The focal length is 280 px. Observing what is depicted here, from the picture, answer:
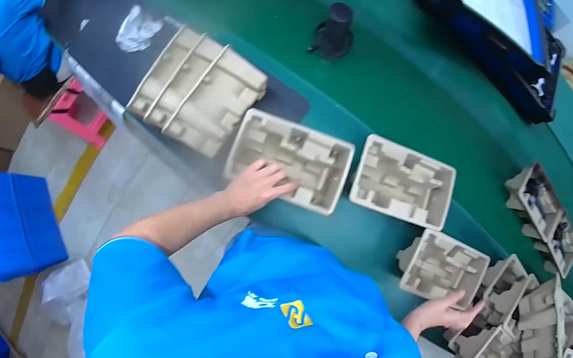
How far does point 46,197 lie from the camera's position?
130.4 centimetres

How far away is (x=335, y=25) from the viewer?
0.564 m

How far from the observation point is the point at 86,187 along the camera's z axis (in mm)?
1376

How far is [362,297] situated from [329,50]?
0.557 meters

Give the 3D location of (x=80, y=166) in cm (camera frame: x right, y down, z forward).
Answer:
(-123.7, -5.4, 136.3)

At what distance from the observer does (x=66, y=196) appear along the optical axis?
1354 mm

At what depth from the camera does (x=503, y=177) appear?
694mm

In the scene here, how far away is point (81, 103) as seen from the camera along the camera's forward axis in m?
1.424

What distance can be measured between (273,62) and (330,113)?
0.202m

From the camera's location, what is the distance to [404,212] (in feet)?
1.776

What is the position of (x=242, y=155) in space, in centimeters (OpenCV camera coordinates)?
(-9.7, -5.1, 60.8)

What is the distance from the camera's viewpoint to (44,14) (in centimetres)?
64.4

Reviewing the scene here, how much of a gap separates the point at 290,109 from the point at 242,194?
274 mm

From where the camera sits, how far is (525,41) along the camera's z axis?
60.9cm

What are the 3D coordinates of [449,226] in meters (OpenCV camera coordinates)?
(0.475, 0.144, 0.716)

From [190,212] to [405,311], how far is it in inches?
27.06

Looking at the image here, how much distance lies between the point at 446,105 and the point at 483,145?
17.4 cm
